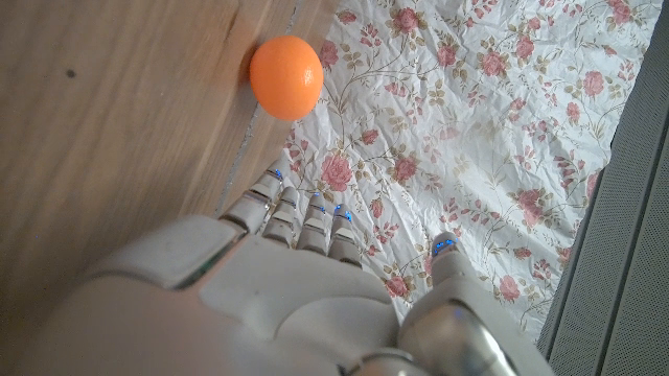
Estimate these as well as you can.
The orange at pixel (x=288, y=75): how wide? Answer in centimetres. 7.1 cm
Tell me the distance from the viewpoint to the orange at pixel (x=288, y=75). Answer in centimetres. 21.8 cm
